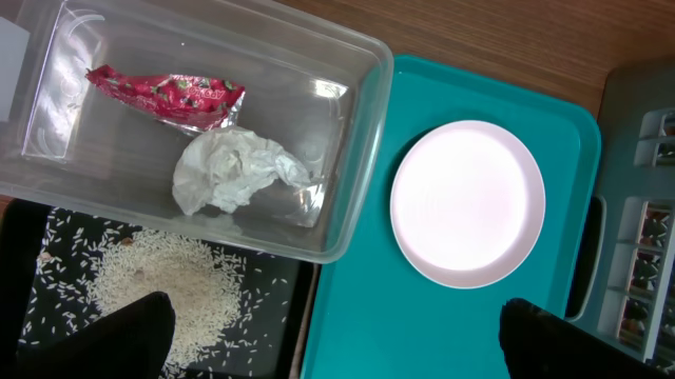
Prompt: I'm about to grab the red snack wrapper. How wide is it? (in cm) Leave out the unit.
Response: 4.2

